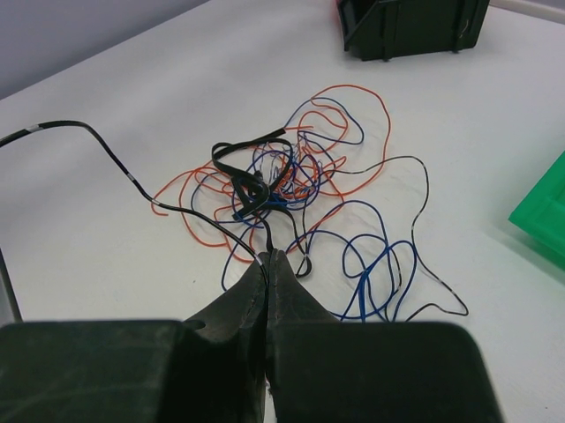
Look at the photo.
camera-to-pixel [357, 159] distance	0.358 meters.
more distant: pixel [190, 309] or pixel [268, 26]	Pixel [268, 26].
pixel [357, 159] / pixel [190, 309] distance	0.215 meters.
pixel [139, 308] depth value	0.290 meters.
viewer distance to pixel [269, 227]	0.307 meters.
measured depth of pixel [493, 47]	0.444 meters.
